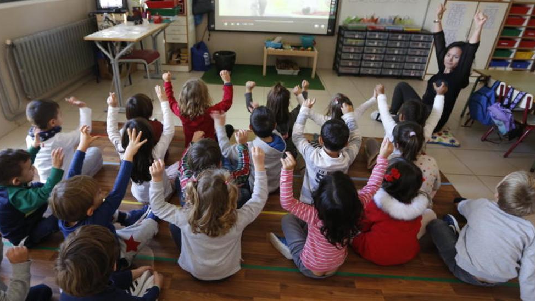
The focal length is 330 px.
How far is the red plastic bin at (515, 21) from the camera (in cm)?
539.1
